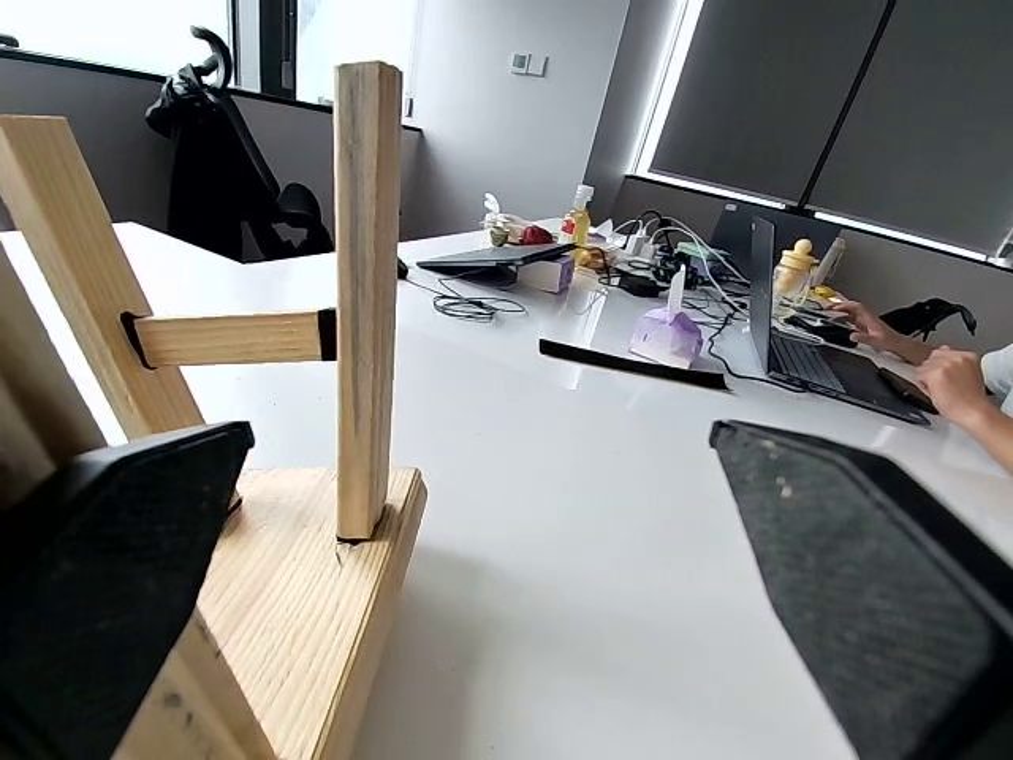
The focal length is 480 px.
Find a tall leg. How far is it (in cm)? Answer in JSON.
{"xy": [368, 364], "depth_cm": 16.2}
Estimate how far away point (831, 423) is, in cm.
62.5
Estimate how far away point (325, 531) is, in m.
0.199
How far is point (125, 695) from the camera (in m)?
0.061
